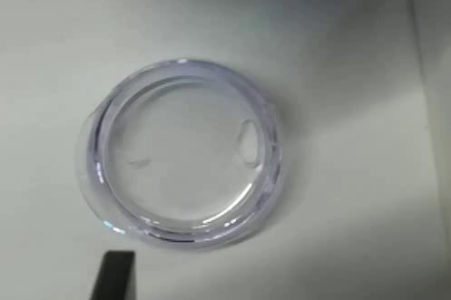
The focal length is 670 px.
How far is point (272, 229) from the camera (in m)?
0.286
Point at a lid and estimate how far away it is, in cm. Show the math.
Position in the image: (179, 159)
Edge pixels: (80, 153), (280, 153)
Size in pixels = 280 - 80 = 200 px
Actual size ≈ 8.0 cm
Distance = focal length × actual size / size in pixels = 670 × 8.0 / 200 = 26.8 cm
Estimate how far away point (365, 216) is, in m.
0.285
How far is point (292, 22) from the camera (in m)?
0.250
